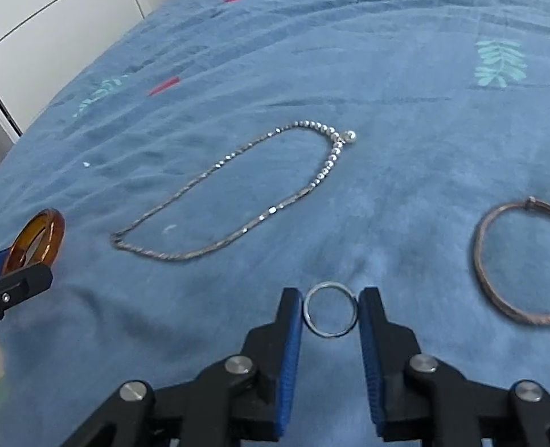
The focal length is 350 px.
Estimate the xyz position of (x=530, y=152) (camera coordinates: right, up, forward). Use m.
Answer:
(0.150, 0.042, 0.164)

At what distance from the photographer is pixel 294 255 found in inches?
6.85

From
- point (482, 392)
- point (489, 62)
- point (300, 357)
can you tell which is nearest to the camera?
point (482, 392)

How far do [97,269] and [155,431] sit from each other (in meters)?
0.178

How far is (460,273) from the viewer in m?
0.140

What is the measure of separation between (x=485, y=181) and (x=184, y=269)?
0.174 meters

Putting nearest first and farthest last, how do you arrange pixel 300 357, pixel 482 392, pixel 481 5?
1. pixel 482 392
2. pixel 300 357
3. pixel 481 5

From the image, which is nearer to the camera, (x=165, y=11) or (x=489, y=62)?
(x=489, y=62)

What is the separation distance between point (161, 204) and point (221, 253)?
74 mm

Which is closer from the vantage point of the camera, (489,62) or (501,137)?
(501,137)

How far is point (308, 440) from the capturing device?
0.386 feet

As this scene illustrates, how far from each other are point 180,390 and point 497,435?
0.077 meters

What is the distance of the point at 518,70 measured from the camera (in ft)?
0.702

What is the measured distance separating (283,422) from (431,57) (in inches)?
11.43

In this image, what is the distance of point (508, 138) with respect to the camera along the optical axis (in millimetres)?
176

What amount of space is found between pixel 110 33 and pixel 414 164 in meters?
1.338

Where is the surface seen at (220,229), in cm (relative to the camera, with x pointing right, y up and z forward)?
(-3.2, -0.3, 20.2)

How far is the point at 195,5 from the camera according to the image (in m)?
0.660

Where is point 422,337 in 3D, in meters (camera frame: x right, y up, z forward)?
(0.059, -0.048, 0.128)

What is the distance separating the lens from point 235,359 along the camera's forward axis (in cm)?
8.4

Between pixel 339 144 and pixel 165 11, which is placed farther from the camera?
pixel 165 11

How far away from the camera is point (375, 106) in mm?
229

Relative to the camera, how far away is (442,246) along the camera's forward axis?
0.151 m
